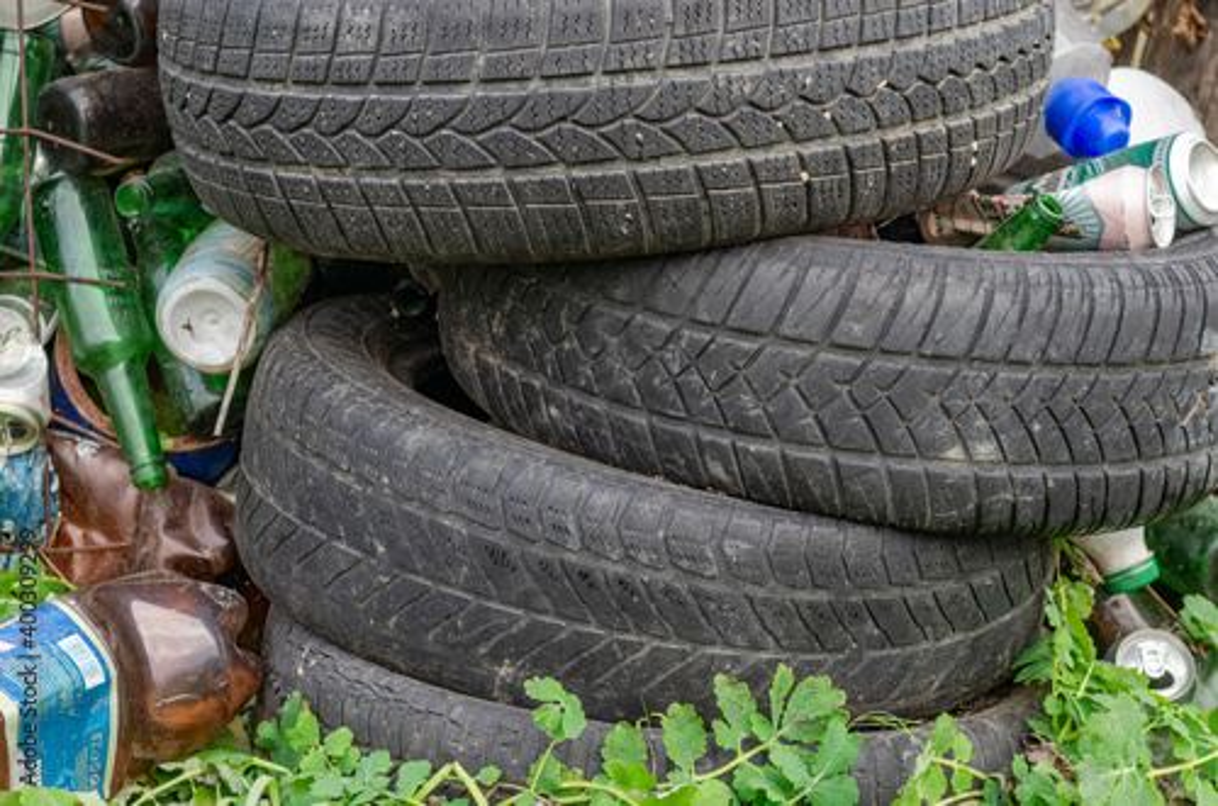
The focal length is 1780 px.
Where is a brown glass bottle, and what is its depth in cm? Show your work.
Location: (103, 118)
Opposite edges: (40, 125), (164, 110)
Size in the image = √((164 - 40)² + (125 - 110)²) = 125 px
Real size ≈ 9.6 cm
Distance from the camera = focal length · real size / size in the image = 1780 · 9.6 / 125 = 136.7 cm
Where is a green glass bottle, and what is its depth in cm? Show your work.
Location: (103, 310)
Opposite edges: (62, 176), (154, 485)
Size in the image = √((154 - 62)² + (485 - 176)²) = 322 px
Real size ≈ 25.4 cm
Distance from the camera = focal length · real size / size in the image = 1780 · 25.4 / 322 = 140.4 cm
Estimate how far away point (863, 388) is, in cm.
110.5
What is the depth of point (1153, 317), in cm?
111.3
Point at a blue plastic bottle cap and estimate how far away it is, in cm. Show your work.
Location: (1087, 118)
Opposite edges: (1048, 96), (1129, 142)
Size in the image = √((1129 - 1048)² + (142 - 96)²) = 93 px
Real size ≈ 7.3 cm
Distance from the camera = focal length · real size / size in the image = 1780 · 7.3 / 93 = 139.7 cm
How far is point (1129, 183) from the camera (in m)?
1.215
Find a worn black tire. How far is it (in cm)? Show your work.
Location: (583, 553)
Opposite edges: (247, 466), (1014, 656)
Size in the image = √((1014 - 247)² + (656 - 466)²) = 790 px
Real size ≈ 50.7 cm
Distance from the camera = focal length · real size / size in the image = 1780 · 50.7 / 790 = 114.2 cm
